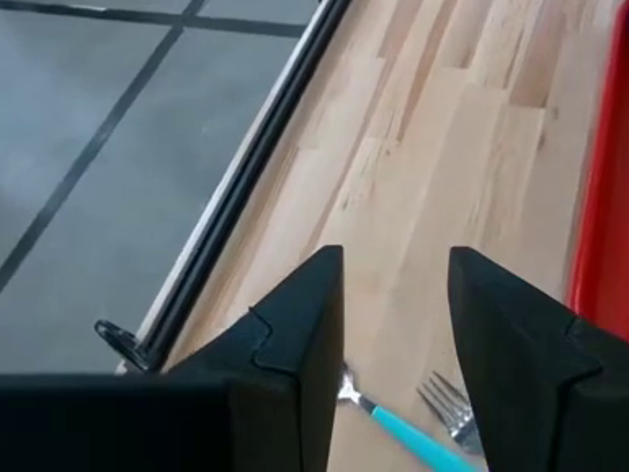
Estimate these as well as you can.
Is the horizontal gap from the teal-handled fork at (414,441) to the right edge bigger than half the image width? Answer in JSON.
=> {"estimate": "no"}
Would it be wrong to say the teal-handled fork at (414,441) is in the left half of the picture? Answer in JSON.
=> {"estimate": "yes"}
